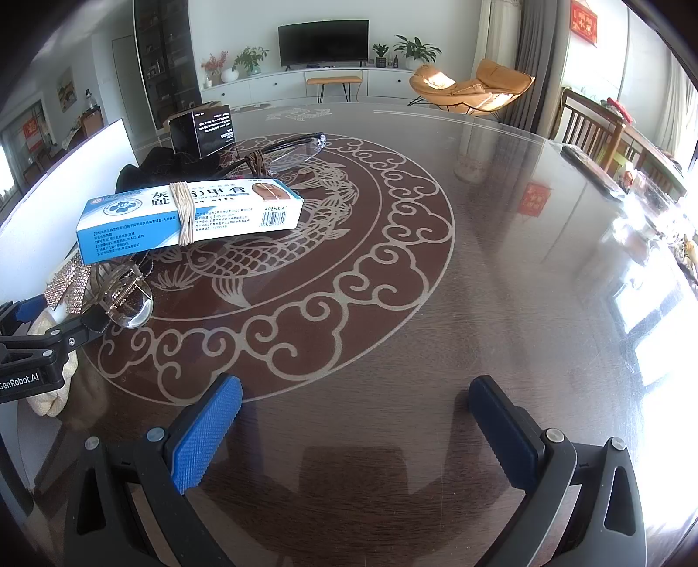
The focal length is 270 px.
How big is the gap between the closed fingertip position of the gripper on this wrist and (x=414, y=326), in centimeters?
3.7

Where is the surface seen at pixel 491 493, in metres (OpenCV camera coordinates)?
(0.060, 0.084, 0.082)

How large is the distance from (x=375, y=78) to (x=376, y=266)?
106.85 inches

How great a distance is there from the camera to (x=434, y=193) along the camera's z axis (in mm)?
206

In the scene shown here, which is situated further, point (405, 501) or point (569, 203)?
point (569, 203)

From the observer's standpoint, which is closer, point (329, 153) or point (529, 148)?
point (329, 153)

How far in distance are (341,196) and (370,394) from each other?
151 mm

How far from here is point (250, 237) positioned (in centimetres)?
17.3

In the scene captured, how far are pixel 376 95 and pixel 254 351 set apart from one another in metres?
2.780

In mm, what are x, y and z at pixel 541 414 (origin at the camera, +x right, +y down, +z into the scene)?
(94, 57, 101)

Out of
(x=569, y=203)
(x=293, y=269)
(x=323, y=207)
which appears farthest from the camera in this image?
(x=569, y=203)

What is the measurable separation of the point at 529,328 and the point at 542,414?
2.00 inches

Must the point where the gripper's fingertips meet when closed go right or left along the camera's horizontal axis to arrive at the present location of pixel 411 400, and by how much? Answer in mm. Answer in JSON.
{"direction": "right", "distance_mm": 24}

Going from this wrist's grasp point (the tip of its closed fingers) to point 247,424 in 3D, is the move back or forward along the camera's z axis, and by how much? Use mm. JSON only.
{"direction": "back", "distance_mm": 27}

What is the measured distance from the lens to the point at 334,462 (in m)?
0.095

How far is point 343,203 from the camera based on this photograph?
0.195m

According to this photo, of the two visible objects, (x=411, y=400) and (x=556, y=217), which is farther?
(x=556, y=217)

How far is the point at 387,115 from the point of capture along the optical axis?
35.0cm

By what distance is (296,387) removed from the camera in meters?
0.114

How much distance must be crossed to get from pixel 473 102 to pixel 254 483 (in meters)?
1.921

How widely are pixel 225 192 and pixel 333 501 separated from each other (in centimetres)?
16.8

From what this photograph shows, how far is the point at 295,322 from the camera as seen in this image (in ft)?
0.438

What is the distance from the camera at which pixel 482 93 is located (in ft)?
3.816

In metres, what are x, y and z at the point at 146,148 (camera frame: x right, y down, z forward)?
(-0.428, -0.312, 0.365)

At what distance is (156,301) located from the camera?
140 millimetres

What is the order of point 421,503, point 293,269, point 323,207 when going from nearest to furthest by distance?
point 421,503
point 293,269
point 323,207

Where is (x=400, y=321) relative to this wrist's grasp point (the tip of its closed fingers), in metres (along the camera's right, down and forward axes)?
(0.022, -0.025, 0.005)
